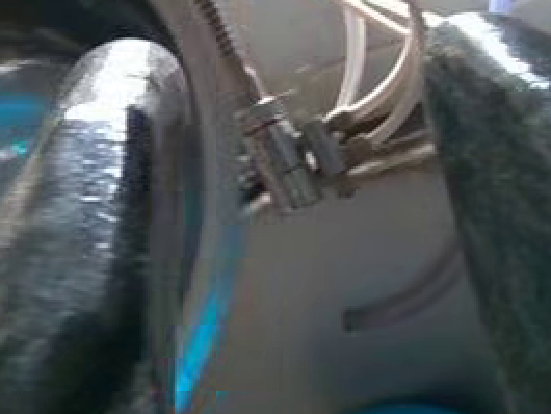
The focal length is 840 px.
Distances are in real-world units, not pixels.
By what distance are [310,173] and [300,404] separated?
27.6 cm

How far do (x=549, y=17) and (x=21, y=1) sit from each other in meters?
0.369

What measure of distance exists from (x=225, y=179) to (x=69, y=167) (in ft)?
0.204

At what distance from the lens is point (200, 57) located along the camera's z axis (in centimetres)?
13.4

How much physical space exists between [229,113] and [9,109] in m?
0.080

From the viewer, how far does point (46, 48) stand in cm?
18.5

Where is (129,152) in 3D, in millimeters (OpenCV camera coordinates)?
(-12, -5, 68)

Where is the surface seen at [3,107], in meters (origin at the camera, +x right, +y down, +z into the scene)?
(-0.064, -0.023, 0.189)

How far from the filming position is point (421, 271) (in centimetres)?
52.8

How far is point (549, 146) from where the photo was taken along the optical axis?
6.8 cm

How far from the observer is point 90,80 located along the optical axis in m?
0.081

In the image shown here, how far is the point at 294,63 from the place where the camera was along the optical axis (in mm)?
532

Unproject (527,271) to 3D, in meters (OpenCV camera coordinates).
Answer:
(0.021, 0.005, 0.072)

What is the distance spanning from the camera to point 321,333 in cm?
57.1

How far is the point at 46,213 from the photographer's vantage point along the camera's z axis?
0.062 meters

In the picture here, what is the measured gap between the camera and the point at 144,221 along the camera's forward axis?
0.064 meters
